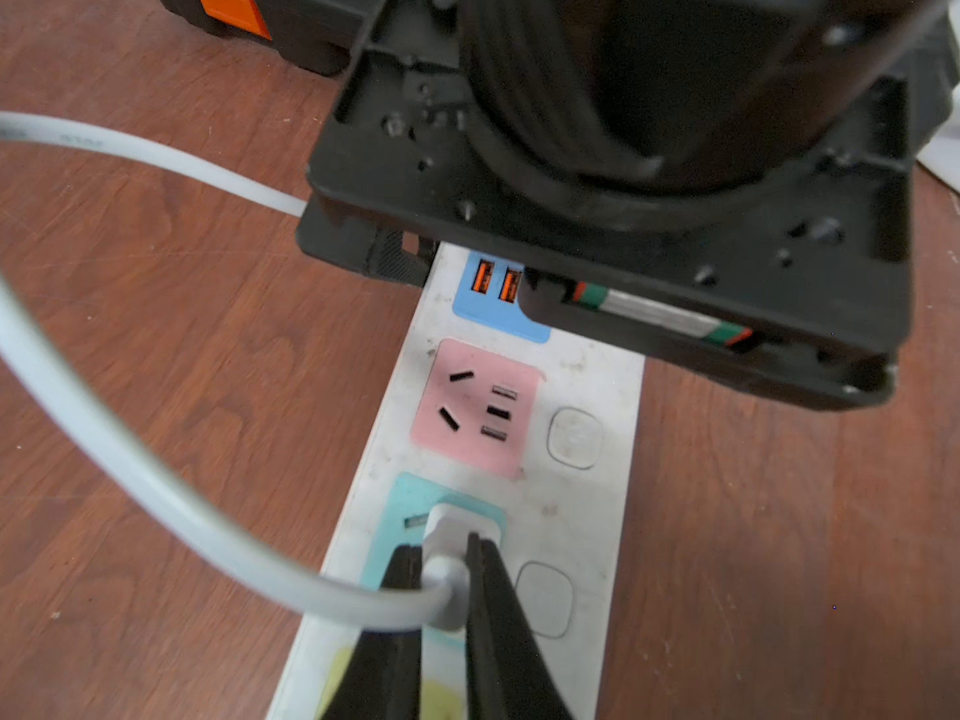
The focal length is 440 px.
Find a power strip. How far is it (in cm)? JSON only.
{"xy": [553, 504], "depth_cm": 12.9}
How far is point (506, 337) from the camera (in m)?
0.149
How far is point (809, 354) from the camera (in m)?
0.075
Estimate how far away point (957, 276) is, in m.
0.193
